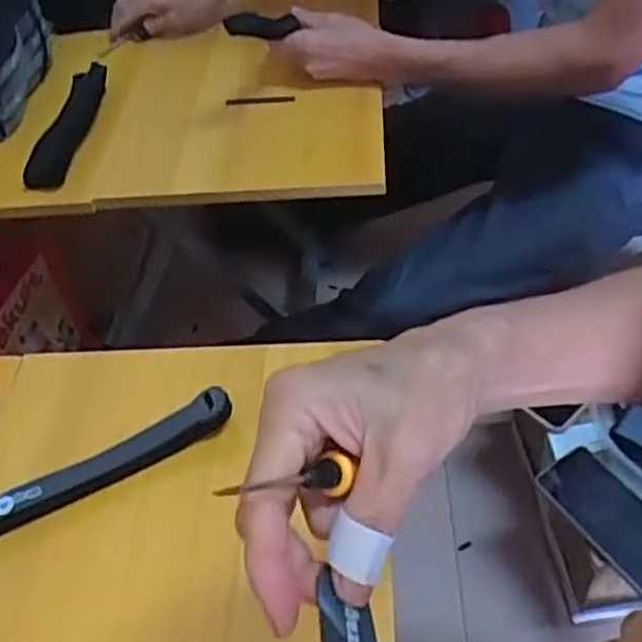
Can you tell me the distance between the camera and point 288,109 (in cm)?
81.6

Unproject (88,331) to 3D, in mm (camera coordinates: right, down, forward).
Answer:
(-382, 16, 1196)

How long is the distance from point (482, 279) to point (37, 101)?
0.56m

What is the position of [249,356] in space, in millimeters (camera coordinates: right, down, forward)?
(-56, 27, 567)

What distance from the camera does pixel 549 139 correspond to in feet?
3.44

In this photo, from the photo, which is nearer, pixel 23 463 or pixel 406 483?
pixel 406 483

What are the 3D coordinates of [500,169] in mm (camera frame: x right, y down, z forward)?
(280, -236, 1106)

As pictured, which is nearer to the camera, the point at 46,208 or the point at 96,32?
the point at 46,208

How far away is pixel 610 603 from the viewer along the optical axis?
33.37 inches

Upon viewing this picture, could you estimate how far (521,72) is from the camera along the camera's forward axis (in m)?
0.73

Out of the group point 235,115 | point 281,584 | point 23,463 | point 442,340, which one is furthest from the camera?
point 235,115

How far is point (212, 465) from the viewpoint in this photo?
0.53m

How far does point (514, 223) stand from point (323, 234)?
0.46m

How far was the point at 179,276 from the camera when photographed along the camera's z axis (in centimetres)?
111.9

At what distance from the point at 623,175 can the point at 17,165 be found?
0.69 meters

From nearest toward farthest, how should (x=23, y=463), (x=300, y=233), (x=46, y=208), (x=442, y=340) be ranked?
(x=442, y=340)
(x=23, y=463)
(x=46, y=208)
(x=300, y=233)

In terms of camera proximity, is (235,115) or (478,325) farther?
(235,115)

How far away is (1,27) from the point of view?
0.79 metres

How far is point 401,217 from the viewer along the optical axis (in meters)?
1.24

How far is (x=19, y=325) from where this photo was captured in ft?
3.33

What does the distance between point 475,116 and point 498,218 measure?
0.19 meters

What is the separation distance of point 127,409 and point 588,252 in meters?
0.54

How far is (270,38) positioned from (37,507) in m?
0.55
